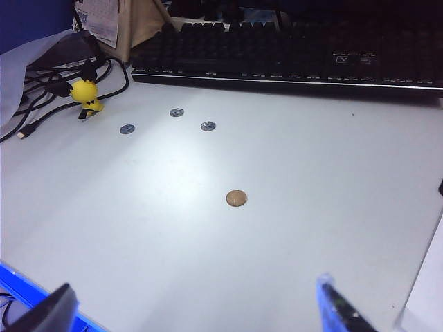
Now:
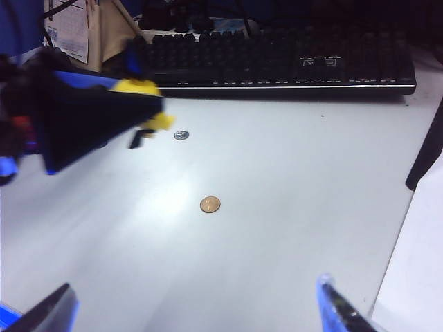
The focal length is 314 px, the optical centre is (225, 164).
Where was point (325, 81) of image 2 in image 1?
[359, 79]
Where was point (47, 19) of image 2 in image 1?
[77, 2]
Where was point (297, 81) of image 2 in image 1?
[330, 78]
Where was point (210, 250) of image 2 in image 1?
[235, 244]
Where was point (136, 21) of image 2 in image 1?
[166, 8]
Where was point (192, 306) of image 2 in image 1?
[217, 299]
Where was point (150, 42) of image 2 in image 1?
[179, 30]
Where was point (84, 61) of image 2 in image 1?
[113, 45]
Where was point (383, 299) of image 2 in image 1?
[411, 307]
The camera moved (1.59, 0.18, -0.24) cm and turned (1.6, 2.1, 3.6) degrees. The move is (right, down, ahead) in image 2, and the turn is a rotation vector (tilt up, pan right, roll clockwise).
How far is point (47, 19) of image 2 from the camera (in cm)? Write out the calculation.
Same point in image 1: (77, 2)
Lens distortion: small
With the camera's turn undone = (77, 2) rotated by (-1.6, -2.1, -3.6) degrees = (55, 20)
Disparity in x = 55 - 47 = 8 px, too small to triangulate
Depth by eye ~ 58.3 cm
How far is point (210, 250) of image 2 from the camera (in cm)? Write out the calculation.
Same point in image 1: (235, 244)
Lens distortion: small
With the camera's turn undone = (235, 244) rotated by (-1.6, -2.1, -3.6) degrees = (229, 253)
Disparity in x = 229 - 210 = 19 px
Pixels from centre = 229 - 225 = 4 px
Depth = (focal length * move right - pixels from centre * move ahead) / disparity = (314 * 1.59 - 4 * (-0.24)) / 19 = (499.26 - (-0.96)) / 19 = 500.22 / 19 = 26.3 cm
